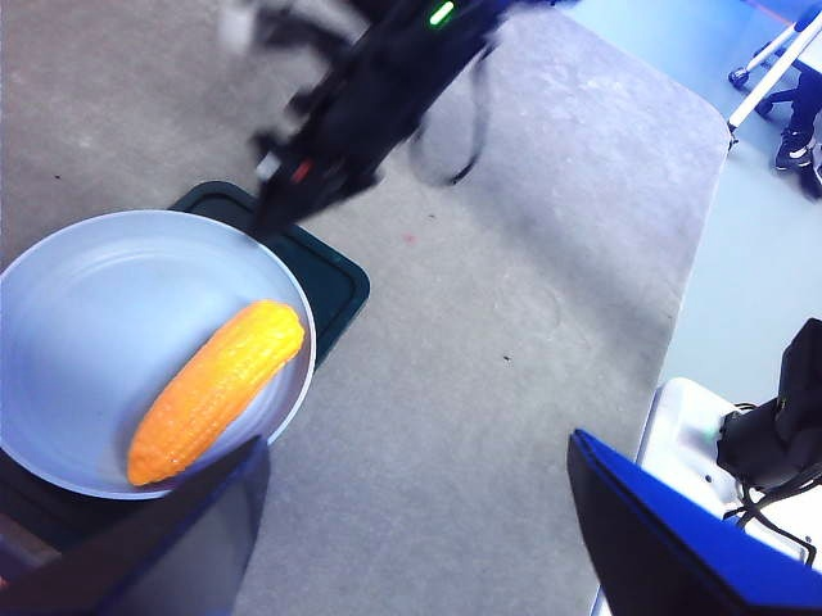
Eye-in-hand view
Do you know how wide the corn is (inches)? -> 1.8 in
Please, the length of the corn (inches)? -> 5.6 in
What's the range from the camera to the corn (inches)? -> 14.2 in
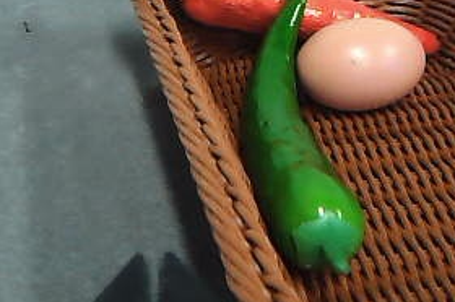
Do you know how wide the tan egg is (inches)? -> 2.3 in
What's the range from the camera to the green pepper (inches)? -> 11.4 in
